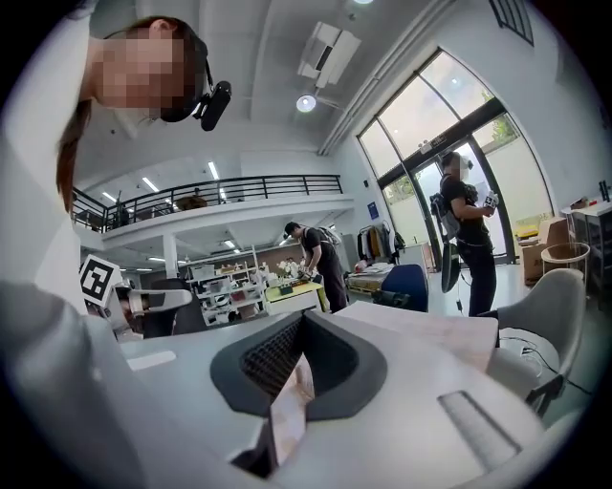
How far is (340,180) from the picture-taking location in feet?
15.712

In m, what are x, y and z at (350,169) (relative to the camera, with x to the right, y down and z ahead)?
(1.436, -2.343, 4.246)

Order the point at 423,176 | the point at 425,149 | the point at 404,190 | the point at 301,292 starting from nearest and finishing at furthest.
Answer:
the point at 301,292 → the point at 425,149 → the point at 423,176 → the point at 404,190

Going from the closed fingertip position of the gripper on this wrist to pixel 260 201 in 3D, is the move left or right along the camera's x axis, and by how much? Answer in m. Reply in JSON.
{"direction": "left", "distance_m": 1.134}

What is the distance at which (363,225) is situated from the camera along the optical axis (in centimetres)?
424.0

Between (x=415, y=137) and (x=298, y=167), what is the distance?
345.0cm

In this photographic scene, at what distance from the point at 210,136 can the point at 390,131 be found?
17.501 ft

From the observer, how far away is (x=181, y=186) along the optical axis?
3.083 metres

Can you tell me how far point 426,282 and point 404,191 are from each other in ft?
10.246

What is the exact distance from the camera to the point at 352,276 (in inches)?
134.56

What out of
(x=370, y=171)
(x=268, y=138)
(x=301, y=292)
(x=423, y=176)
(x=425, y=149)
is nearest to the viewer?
(x=301, y=292)

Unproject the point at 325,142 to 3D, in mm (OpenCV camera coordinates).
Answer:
(668, -3356, 4278)

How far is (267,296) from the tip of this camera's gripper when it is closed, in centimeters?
178.4

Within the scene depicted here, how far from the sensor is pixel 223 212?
320.8cm

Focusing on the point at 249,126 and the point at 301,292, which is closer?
the point at 301,292

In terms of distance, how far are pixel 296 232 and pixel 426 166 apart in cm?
318.6

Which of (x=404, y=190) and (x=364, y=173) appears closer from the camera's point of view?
(x=404, y=190)

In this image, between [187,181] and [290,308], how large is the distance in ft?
23.953

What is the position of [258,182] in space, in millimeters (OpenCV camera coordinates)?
(-1346, -1703, 3854)

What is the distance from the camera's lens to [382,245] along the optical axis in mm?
3299

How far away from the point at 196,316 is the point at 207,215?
2.936 m

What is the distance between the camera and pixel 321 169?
15.509ft

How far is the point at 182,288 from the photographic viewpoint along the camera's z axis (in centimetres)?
89.7

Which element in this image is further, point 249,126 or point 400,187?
point 249,126

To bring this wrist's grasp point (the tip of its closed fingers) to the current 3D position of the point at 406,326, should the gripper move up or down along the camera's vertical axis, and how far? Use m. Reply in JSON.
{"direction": "down", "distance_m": 0.262}

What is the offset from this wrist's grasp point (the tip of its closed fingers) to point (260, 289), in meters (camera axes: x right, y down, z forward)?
(-1.084, 1.100, 3.206)

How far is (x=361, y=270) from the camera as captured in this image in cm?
327.2
